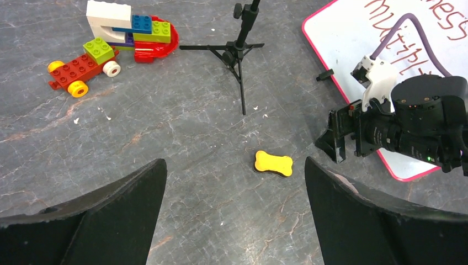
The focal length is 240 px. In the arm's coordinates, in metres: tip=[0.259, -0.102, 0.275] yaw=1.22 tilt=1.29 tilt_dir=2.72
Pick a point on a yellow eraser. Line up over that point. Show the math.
Yellow eraser: pixel (272, 164)
Where the gripper would land: (196, 207)
Gap right in the image ≈ 0.129 m
Gap up in the image ≈ 0.074 m
Image right, in the arm's axes = (cos(yaw), sin(yaw)) = (cos(1.22), sin(1.22)) = (0.344, 0.939)
Image up, in the arm's axes = (-sin(yaw), cos(yaw)) = (-0.939, 0.344)
Move = gap right × image right + gap up × image up = 0.129 × (0.344, 0.939) + 0.074 × (-0.939, 0.344) = (-0.025, 0.147) m
Target = tip + move = (0.259, -0.102) + (-0.025, 0.147) = (0.234, 0.045) m
Distance to move = √((-0.025)² + 0.147²) = 0.149 m
Lined up already (within 0.02 m)? 0.149 ≥ 0.02, so no
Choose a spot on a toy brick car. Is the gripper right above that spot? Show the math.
Toy brick car: pixel (72, 74)
Where the gripper would land: (196, 207)
Gap right in the image ≈ -0.211 m
Gap up in the image ≈ 0.195 m
Image right, in the arm's axes = (cos(yaw), sin(yaw)) = (cos(1.22), sin(1.22)) = (0.344, 0.939)
Image up, in the arm's axes = (-sin(yaw), cos(yaw)) = (-0.939, 0.344)
Move = gap right × image right + gap up × image up = -0.211 × (0.344, 0.939) + 0.195 × (-0.939, 0.344) = (-0.256, -0.131) m
Target = tip + move = (0.259, -0.102) + (-0.256, -0.131) = (0.003, -0.233) m
Distance to move = √((-0.256)² + (-0.131)²) = 0.288 m
Lined up (within 0.02 m)? 0.288 ≥ 0.02, so no
